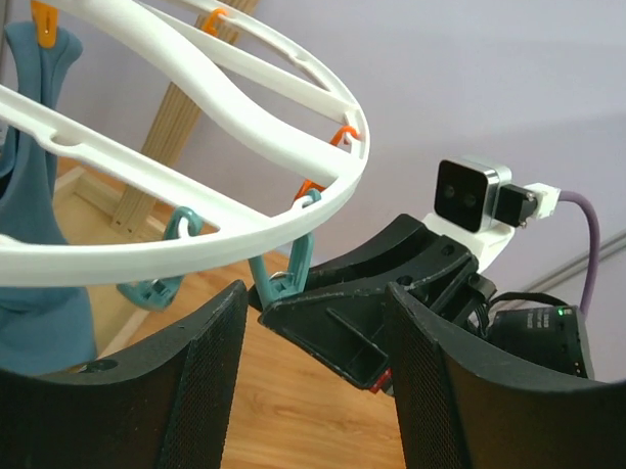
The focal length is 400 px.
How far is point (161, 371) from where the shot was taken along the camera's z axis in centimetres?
7.3

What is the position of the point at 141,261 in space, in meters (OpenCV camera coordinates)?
(-0.052, 0.008, 0.120)

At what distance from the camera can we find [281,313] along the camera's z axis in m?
0.191

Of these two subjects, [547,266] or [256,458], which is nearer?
[256,458]

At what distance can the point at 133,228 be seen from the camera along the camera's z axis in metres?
0.676

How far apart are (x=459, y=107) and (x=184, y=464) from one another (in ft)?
2.287

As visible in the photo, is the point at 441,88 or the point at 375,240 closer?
the point at 375,240

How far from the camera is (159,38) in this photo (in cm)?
20.2

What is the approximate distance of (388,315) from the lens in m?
0.140

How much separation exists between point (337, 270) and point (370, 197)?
0.599m

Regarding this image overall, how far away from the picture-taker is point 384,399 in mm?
808

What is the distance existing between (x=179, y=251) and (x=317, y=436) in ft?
2.124

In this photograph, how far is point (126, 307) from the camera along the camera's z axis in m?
0.615

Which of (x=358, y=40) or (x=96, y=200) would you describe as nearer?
(x=358, y=40)

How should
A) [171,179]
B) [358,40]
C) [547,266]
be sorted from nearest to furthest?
[171,179] < [358,40] < [547,266]

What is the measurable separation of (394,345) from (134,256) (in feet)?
0.281

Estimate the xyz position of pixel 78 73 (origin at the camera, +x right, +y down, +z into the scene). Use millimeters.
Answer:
(-369, -254, 629)

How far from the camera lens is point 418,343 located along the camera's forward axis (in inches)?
3.97

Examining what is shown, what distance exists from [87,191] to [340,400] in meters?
0.582

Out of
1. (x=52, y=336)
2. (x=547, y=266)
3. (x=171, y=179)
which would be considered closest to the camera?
(x=171, y=179)

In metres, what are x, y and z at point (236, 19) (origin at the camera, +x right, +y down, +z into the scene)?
(-0.063, -0.176, 0.329)

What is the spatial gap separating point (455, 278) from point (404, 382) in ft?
0.398

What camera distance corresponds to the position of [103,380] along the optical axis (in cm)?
6.5
